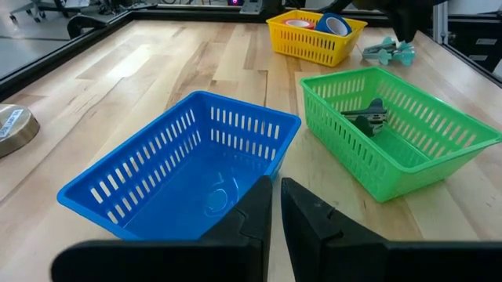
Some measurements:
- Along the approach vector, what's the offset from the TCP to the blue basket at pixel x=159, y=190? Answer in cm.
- 11.0 cm
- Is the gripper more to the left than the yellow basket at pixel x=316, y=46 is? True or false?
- True
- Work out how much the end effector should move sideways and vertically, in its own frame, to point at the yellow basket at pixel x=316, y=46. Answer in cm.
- 10.1 cm right / 6.4 cm up
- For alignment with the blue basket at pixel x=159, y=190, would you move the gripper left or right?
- Left
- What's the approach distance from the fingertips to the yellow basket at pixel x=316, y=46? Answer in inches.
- 15.2 in
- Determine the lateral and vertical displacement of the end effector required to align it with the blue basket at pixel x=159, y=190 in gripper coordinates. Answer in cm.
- 9.8 cm left / 6.6 cm down
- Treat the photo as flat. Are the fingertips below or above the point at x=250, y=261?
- Above
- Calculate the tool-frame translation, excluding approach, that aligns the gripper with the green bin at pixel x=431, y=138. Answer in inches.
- 6.8 in right / 1.1 in down
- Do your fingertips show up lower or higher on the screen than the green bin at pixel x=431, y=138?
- Lower
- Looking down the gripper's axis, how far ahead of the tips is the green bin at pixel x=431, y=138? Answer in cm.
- 14.8 cm
